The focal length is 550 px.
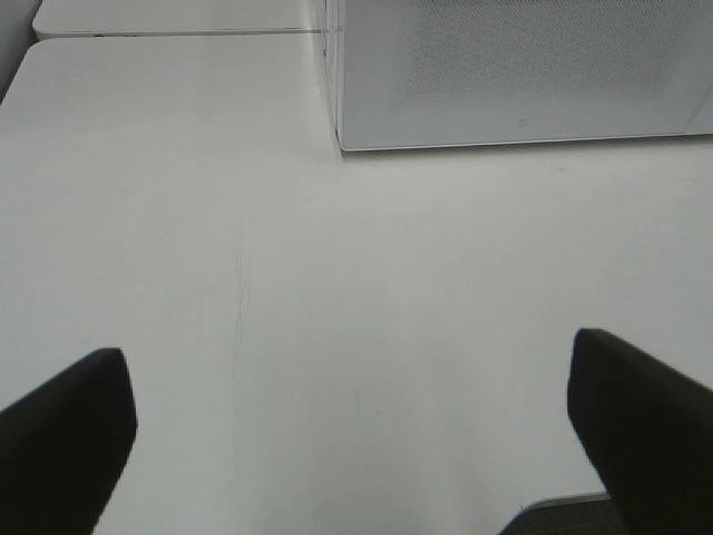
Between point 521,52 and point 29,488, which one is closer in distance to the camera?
point 29,488

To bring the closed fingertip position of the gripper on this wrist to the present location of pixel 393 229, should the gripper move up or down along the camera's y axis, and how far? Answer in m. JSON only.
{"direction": "up", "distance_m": 0.044}

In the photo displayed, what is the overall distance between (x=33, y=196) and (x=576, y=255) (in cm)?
46.7

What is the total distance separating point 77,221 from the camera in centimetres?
46.7

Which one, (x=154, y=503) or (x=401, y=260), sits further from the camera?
(x=401, y=260)

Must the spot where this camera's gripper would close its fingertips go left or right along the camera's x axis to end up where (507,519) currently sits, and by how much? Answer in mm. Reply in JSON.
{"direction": "right", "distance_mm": 90}

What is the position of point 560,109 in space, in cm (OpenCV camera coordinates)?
(19.1, -12.4, 51.3)

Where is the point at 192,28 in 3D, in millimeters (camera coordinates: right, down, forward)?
(-198, -262, 676)

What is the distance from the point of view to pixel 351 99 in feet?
1.565

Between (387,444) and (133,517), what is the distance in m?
0.155

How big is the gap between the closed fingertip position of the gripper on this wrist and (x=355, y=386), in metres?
0.266

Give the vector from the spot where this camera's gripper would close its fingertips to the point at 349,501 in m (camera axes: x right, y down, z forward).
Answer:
(-0.003, 0.122, 0.209)

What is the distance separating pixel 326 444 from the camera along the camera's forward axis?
0.351 meters

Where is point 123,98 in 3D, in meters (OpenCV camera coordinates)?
(-0.242, -0.151, 0.580)

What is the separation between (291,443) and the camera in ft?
1.149

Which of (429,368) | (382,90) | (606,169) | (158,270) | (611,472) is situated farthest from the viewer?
(606,169)

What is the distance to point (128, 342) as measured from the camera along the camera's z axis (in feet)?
1.287

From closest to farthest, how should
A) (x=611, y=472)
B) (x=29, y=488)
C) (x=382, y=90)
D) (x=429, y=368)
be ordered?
(x=29, y=488), (x=611, y=472), (x=429, y=368), (x=382, y=90)

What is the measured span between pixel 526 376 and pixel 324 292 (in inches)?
6.27

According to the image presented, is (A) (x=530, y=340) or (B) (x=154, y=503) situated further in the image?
(A) (x=530, y=340)

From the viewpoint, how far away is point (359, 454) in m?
0.348

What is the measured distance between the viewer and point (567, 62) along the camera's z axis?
47.5 cm

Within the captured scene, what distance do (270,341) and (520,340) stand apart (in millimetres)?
184

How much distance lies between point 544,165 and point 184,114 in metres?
0.364

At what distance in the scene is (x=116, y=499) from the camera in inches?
12.78

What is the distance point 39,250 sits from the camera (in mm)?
444
